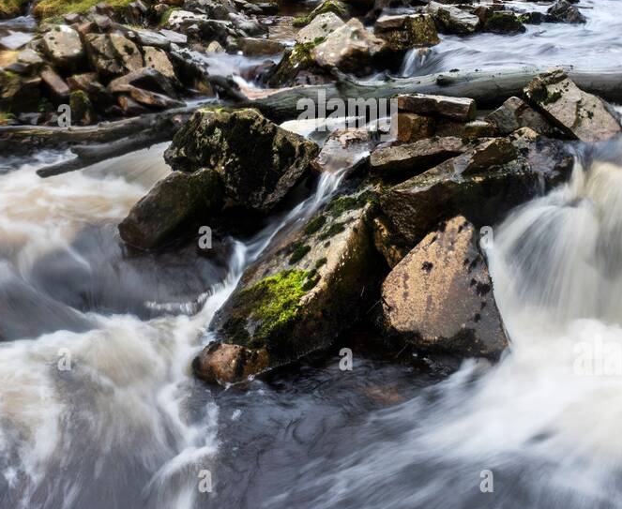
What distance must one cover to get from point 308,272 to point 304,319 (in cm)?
35

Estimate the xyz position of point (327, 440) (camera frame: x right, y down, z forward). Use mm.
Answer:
(112, 1098, 4234)

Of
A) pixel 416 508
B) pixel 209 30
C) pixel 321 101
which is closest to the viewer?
pixel 416 508

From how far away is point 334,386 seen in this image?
4531mm

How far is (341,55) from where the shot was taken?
7.75m

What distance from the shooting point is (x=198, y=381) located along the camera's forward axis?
465 centimetres

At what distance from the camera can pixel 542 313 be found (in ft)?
16.3

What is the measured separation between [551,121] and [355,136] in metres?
1.86

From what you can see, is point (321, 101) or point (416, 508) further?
point (321, 101)

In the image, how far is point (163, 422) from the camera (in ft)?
14.5

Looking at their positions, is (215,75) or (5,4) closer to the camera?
(215,75)

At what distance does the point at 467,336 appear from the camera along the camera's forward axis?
4.62m

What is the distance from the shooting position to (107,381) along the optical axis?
15.5ft

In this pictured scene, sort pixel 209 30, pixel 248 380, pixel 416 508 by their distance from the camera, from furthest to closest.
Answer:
pixel 209 30 → pixel 248 380 → pixel 416 508

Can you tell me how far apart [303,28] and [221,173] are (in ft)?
13.2

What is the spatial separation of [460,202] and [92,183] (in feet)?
11.5

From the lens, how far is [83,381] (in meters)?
4.70

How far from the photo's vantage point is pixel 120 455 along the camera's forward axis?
4.24m

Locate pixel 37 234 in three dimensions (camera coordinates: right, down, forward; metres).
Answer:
(-2.29, -0.19, 5.78)

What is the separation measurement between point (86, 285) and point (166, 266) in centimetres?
62

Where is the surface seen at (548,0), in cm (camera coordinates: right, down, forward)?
(380, -405, 1004)

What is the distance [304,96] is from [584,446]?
4.66 m

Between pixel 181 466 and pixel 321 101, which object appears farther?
pixel 321 101
